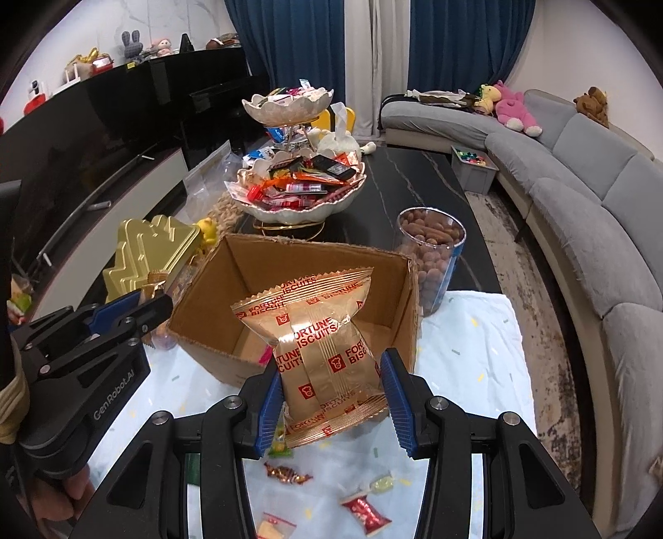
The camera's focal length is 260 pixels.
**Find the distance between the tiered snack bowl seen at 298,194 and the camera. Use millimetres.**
I'd say 438 mm.

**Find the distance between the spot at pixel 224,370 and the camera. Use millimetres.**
I'd say 243 mm.

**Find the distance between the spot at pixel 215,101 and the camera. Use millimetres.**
I'd say 1271 mm.

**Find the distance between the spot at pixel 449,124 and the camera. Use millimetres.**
I'd say 1331 mm.

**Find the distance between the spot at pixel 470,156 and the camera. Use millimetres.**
I'd say 1368 mm.

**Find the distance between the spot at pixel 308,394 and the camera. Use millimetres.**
I'd say 103 mm.

